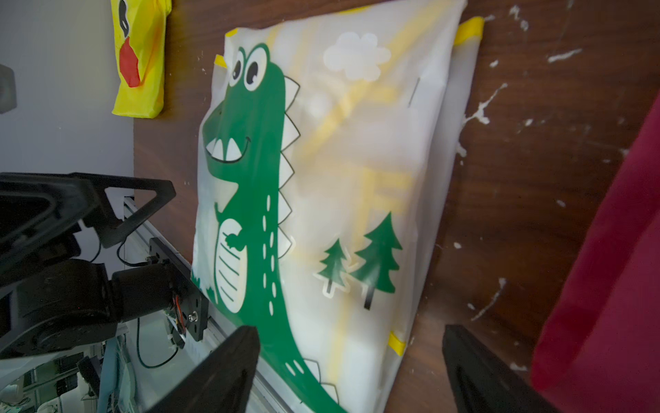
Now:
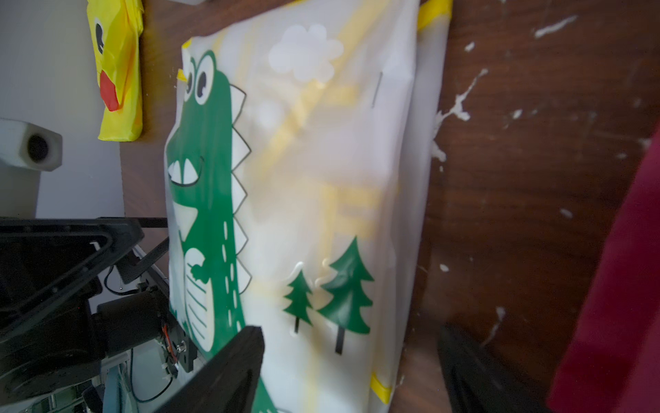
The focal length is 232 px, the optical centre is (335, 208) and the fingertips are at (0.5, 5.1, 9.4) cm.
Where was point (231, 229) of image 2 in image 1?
[275, 202]
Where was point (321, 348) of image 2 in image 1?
[351, 304]
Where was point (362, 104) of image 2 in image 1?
[400, 103]
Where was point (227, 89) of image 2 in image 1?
[281, 80]
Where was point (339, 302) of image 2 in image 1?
[371, 266]
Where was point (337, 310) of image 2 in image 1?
[368, 273]
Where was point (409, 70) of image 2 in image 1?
[443, 78]
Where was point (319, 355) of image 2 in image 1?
[349, 310]
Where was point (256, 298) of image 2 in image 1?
[295, 262]
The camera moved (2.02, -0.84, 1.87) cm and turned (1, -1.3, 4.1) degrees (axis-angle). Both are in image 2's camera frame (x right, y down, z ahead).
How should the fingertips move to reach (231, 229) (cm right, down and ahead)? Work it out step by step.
Same point in image 1: (275, 202)
Lens distortion: small
With the camera's turn undone = (275, 202) rotated by (-1, 1.3, -4.1) degrees = (280, 210)
Disparity in x = 280 - 231 = 49 px
Pixels from centre = 280 - 335 = -55 px
Depth = (focal length * move right - pixels from centre * move ahead) / disparity = (232 * 2.02 - (-55) * 1.87) / 49 = (468.64 - (-102.85)) / 49 = 571.49 / 49 = 11.7 cm
Right of the camera = (x - centre x) * depth / focal length = (231 - 335) * 11.7 / 232 = -5.2 cm
Down from the camera = (y - centre y) * depth / focal length = (229 - 208) * 11.7 / 232 = 1.1 cm
Offset = (right, down, depth) - fingertips = (-5.2, 1.1, 11.7) - (0.5, 5.1, 9.4) = (-5.7, -4.0, 2.3) cm
Between the fingers? no
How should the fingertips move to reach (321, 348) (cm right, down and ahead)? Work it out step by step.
Same point in image 1: (351, 304)
Lens distortion: small
With the camera's turn undone = (351, 304) rotated by (-1, 1.3, -4.1) degrees = (363, 307)
Disparity in x = 363 - 321 = 42 px
Pixels from centre = 363 - 335 = 28 px
Depth = (focal length * move right - pixels from centre * move ahead) / disparity = (232 * 2.02 - 28 * 1.87) / 42 = (468.64 - 52.36) / 42 = 416.28 / 42 = 9.9 cm
Right of the camera ≈ -0.6 cm
Down from the camera ≈ 5.6 cm
Offset = (right, down, depth) - fingertips = (-0.6, 5.6, 9.9) - (0.5, 5.1, 9.4) = (-1.1, 0.5, 0.5) cm
Between the fingers? yes
